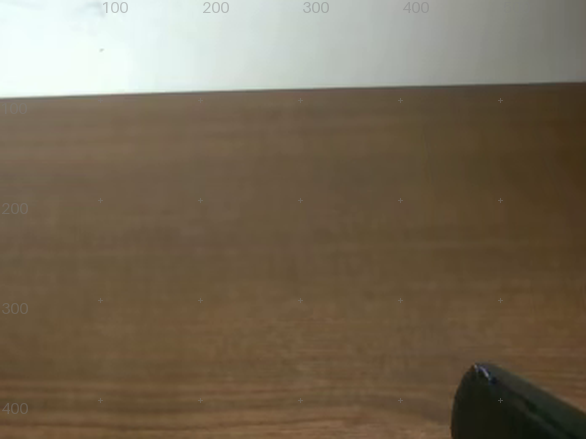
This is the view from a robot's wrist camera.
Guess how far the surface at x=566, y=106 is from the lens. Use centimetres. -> Roughly 61.4 centimetres.
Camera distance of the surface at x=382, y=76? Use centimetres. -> Roughly 62.7 centimetres.
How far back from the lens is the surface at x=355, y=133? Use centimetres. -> Roughly 54.1 centimetres.
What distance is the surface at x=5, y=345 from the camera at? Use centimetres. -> Roughly 30.1 centimetres.
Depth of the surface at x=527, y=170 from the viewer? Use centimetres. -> Roughly 50.3 centimetres.
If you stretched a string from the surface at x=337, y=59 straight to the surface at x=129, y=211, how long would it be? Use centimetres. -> Roughly 31.0 centimetres.
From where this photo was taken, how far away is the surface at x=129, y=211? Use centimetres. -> Roughly 41.8 centimetres.
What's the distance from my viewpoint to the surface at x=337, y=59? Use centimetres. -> Roughly 60.7 centimetres.
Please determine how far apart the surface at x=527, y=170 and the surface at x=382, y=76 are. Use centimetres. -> Roughly 19.8 centimetres.
